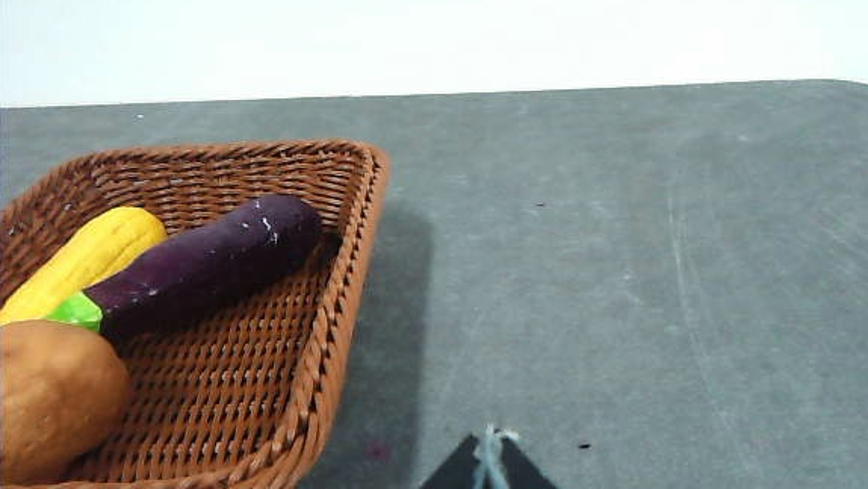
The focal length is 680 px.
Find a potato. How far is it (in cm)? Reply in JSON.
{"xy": [52, 397], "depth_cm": 23.7}
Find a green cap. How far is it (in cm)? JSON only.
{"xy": [77, 312], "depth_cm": 28.0}
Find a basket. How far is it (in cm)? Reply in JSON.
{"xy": [324, 371], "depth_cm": 24.0}
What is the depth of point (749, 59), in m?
0.717
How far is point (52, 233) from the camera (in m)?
0.367
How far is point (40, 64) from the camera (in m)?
0.680
